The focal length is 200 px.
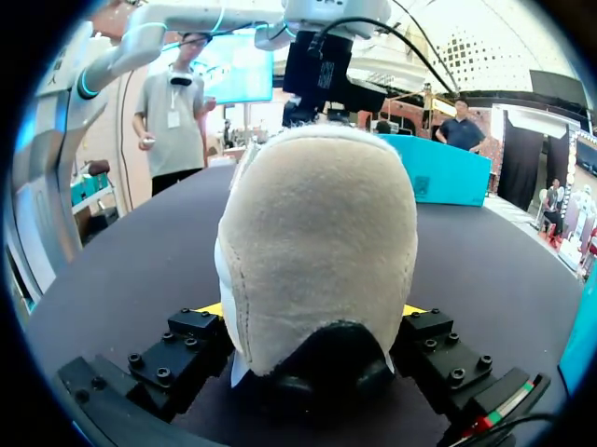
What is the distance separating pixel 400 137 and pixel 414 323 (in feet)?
1.336

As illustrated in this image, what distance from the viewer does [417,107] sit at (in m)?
4.470

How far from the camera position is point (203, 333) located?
0.063 metres

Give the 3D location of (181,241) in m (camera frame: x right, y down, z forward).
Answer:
(-0.175, 0.017, 0.223)

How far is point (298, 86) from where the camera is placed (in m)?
0.156

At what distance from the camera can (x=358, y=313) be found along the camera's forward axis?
5.7 centimetres

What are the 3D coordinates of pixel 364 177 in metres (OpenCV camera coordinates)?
(0.016, -0.016, 0.057)

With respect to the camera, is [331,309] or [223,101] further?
[223,101]

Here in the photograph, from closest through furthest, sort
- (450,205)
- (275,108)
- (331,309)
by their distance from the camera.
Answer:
(331,309)
(450,205)
(275,108)

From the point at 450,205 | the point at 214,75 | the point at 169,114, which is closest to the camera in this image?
the point at 450,205

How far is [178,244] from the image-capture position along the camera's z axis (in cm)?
21.7

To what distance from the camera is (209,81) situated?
1003mm

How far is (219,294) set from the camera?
0.149 meters

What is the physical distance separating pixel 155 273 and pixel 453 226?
43.9 centimetres

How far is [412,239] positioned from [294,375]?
0.204 feet

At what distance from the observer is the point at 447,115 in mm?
3900

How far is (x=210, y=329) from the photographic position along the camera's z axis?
0.067 m

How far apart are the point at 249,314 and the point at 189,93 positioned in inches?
52.35

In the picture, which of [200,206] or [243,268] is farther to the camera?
[200,206]

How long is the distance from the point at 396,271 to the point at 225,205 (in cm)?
34.7

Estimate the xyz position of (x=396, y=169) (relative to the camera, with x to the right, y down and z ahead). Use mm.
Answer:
(29, -21, 61)

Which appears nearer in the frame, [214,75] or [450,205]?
[450,205]

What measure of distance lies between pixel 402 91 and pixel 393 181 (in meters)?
7.124
